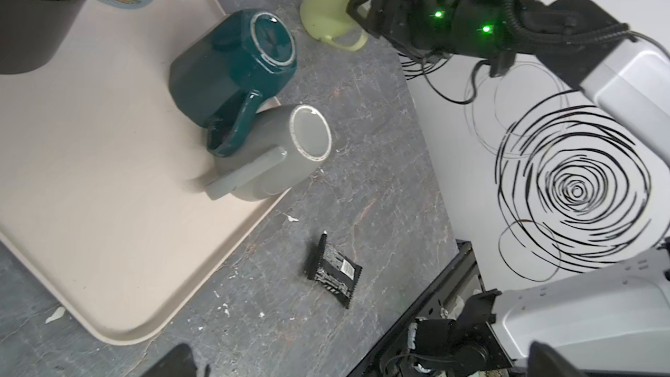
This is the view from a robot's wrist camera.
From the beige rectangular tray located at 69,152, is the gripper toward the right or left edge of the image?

right

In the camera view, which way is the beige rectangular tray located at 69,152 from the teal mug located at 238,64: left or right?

left

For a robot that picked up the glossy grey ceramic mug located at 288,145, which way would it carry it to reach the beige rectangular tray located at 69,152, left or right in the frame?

left

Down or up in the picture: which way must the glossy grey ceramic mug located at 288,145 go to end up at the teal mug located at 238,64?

up

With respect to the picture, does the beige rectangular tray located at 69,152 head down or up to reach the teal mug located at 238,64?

up

